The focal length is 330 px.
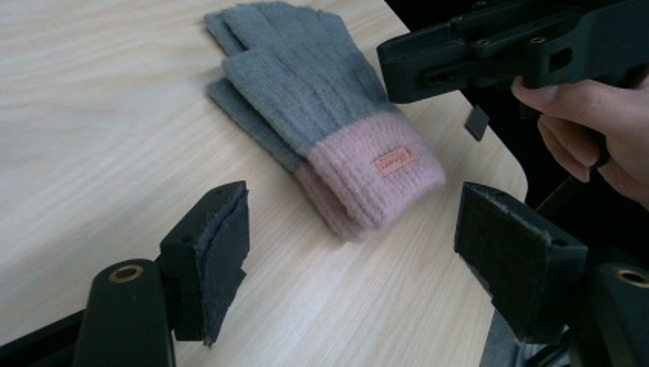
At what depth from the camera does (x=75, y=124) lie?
139mm

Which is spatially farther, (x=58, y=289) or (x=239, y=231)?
(x=58, y=289)

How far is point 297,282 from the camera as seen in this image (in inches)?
6.41

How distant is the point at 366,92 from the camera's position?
0.214 metres

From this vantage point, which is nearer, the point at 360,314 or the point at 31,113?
the point at 31,113

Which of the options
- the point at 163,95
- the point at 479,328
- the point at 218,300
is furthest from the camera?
the point at 479,328

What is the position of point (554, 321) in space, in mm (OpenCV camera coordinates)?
(50, 30, 72)

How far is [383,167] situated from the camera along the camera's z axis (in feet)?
0.594

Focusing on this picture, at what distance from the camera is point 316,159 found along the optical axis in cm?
17.0

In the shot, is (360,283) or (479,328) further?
(479,328)

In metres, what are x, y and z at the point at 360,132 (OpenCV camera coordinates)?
(0.020, -0.029, 0.187)

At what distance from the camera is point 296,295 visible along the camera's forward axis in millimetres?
160

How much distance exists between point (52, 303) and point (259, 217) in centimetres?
8.4

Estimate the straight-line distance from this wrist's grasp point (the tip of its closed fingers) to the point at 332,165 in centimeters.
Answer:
5.8

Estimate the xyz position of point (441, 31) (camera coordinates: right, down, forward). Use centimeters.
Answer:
(6.4, -8.3, 18.1)

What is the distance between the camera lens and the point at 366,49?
0.272 meters

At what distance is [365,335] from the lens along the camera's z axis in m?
0.170

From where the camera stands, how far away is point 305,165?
0.175 m

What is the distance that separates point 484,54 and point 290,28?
0.419ft

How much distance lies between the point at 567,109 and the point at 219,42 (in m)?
0.186

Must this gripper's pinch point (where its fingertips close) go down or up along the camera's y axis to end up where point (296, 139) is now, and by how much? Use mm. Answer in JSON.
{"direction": "up", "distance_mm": 30}

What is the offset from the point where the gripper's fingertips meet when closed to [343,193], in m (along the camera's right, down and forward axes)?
(0.000, -0.003, 0.055)

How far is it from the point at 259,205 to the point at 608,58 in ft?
0.532

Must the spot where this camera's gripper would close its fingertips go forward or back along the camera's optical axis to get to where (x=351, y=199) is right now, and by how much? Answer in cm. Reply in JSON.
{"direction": "forward", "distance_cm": 5.5}

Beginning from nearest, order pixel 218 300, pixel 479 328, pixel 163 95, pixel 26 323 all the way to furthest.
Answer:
1. pixel 218 300
2. pixel 26 323
3. pixel 163 95
4. pixel 479 328

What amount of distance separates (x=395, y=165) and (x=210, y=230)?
0.130 metres

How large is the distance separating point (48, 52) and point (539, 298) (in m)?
0.200
